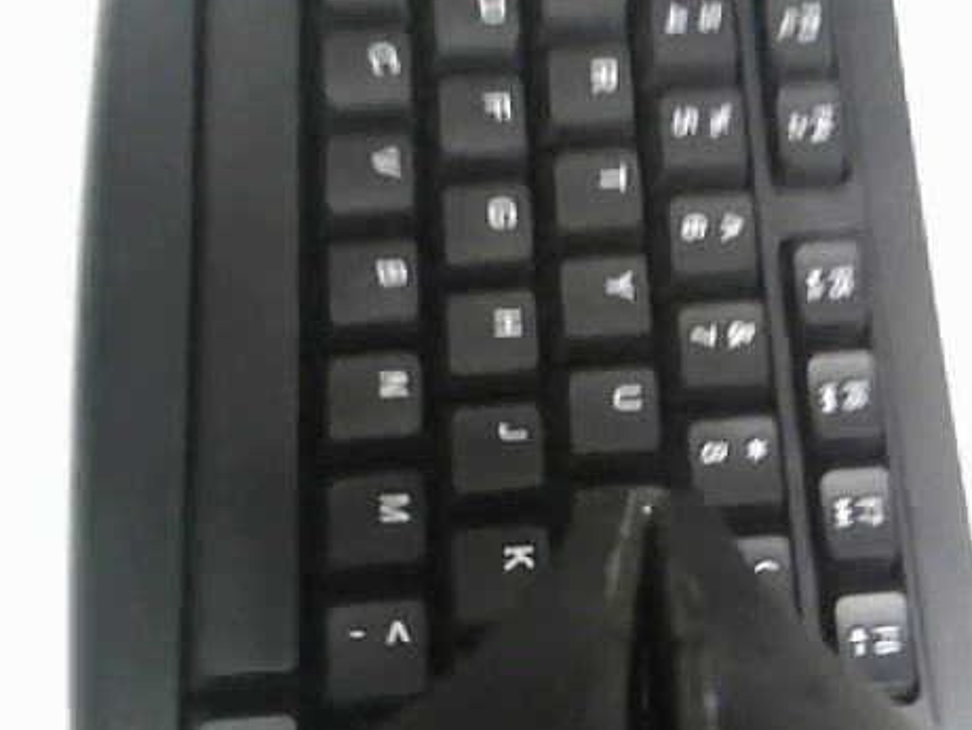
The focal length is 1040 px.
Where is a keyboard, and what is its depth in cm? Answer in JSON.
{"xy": [502, 193], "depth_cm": 17.6}
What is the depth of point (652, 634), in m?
0.10
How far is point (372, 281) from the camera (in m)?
0.17
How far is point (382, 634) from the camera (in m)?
0.16
